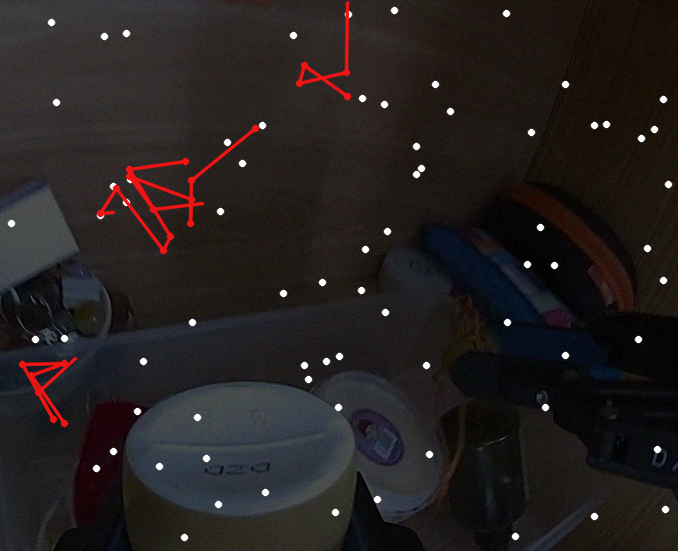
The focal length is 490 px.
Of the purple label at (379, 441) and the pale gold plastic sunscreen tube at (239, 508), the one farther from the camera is the purple label.
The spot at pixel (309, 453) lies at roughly ten centimetres from the camera.
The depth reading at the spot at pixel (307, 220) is thirty-six centimetres.
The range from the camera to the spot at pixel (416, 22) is thirty-one centimetres.
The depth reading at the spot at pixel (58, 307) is twenty-one centimetres.
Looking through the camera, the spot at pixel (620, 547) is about twenty-seven centimetres away.
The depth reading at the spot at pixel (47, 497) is eighteen centimetres.
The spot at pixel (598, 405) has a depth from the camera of fourteen centimetres.
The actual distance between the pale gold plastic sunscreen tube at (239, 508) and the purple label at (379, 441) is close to twelve centimetres.
